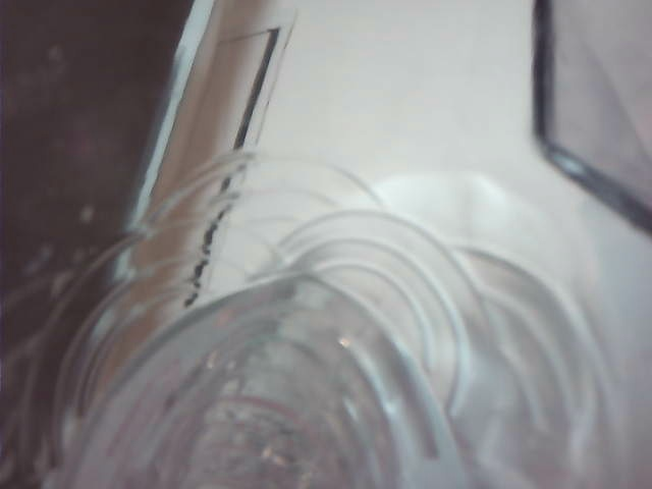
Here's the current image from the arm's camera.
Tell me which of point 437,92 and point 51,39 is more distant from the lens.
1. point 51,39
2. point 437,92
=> 1
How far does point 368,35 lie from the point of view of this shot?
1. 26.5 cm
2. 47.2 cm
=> 1
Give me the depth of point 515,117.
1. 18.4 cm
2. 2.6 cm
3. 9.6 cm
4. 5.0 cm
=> 1
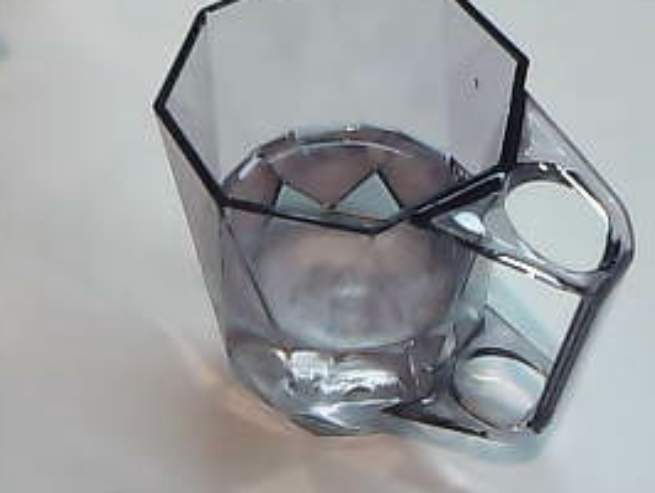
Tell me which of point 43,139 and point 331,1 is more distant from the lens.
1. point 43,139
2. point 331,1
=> 1
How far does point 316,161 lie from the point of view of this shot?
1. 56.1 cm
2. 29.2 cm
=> 2
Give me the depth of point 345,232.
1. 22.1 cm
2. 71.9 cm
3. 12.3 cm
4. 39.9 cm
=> 1
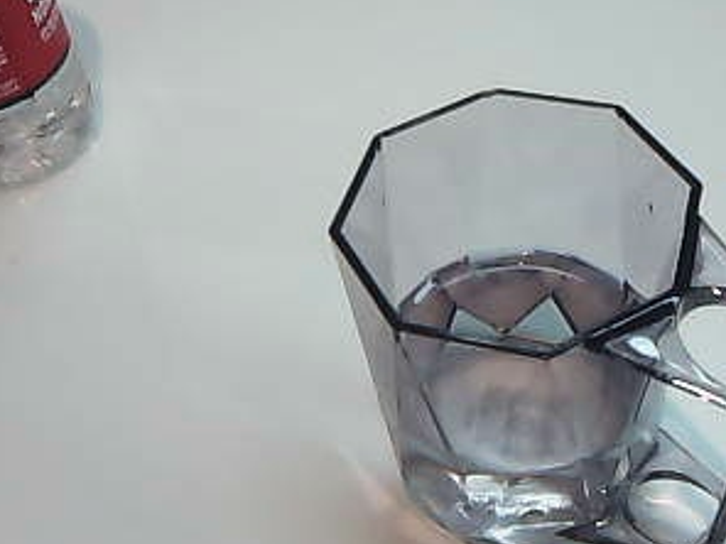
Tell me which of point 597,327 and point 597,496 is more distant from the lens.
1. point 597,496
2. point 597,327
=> 1
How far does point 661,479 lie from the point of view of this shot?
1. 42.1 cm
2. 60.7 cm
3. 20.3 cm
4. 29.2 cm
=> 4
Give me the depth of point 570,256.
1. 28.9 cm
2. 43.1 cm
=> 1
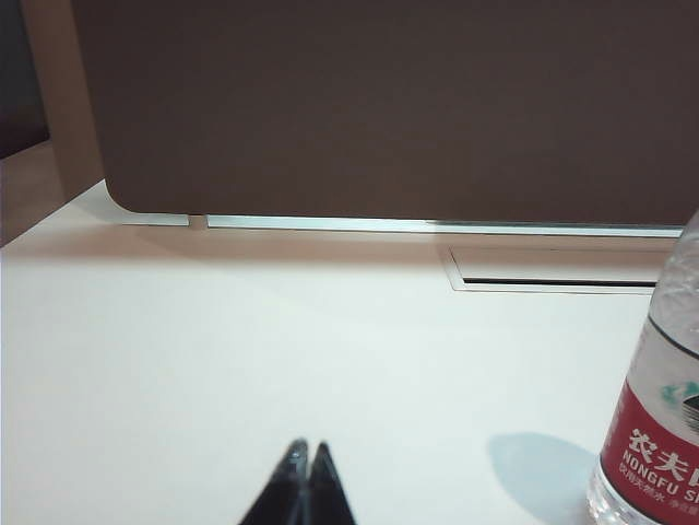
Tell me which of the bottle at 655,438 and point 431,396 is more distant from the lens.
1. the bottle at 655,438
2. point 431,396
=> 2
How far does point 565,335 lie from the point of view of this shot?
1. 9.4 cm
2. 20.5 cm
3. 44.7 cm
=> 3
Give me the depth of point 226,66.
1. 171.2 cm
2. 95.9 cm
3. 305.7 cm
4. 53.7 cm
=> 4
